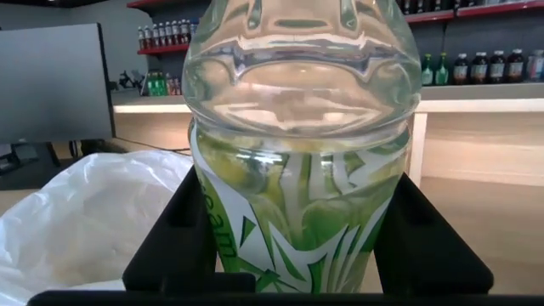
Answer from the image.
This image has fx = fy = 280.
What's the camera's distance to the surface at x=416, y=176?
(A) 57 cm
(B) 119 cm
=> A
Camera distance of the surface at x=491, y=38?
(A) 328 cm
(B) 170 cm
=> B
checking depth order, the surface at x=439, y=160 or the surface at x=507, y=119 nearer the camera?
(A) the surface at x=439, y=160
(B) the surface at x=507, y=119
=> B
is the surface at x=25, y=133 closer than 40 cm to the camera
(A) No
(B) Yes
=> A
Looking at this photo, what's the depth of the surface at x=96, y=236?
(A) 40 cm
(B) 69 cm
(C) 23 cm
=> A
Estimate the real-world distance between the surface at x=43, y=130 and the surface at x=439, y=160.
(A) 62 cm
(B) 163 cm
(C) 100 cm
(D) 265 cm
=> C
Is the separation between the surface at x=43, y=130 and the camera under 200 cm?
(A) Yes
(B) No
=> A
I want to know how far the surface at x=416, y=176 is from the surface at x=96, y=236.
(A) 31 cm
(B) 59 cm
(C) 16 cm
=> B
